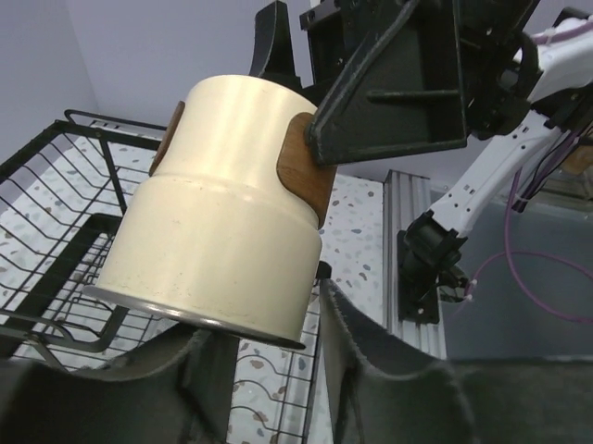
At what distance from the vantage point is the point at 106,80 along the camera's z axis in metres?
0.832

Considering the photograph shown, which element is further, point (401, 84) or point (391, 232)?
point (391, 232)

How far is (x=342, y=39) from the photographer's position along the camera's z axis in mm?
213

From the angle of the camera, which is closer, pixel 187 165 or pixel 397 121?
pixel 187 165

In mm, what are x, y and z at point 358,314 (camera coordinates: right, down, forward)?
(16, 25, 103)

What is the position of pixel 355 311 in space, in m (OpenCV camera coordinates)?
(0.015, 0.025, 0.105)

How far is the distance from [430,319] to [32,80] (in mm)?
856

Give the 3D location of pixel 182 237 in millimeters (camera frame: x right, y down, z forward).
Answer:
(-32, 3, 96)

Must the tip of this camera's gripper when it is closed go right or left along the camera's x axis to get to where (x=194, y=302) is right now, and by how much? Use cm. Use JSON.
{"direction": "left", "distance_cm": 1.9}

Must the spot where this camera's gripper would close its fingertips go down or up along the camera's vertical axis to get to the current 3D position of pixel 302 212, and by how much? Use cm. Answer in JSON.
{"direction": "up", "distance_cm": 2.8}

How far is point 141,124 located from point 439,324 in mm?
781

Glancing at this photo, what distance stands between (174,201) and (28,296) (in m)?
0.527

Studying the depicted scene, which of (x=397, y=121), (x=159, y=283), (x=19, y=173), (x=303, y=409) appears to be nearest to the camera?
(x=159, y=283)

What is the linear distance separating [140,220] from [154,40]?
2.606 feet

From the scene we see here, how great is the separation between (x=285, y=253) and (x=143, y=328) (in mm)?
517

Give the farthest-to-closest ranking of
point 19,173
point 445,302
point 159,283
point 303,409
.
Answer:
point 19,173
point 445,302
point 303,409
point 159,283

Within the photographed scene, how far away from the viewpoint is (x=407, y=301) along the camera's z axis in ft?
2.049

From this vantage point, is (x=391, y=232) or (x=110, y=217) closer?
(x=110, y=217)

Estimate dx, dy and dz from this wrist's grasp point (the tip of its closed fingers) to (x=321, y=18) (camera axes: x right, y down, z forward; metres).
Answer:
(0.019, -0.142, 0.057)

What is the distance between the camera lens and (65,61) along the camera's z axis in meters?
0.752

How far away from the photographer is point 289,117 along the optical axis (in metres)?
0.119

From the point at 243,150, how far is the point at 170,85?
32.19 inches

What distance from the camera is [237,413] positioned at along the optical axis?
9.7 centimetres

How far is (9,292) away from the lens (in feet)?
1.803

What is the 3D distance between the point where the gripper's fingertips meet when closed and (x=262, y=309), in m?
0.049

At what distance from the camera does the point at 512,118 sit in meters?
0.291

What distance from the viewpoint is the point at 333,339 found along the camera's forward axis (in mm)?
86
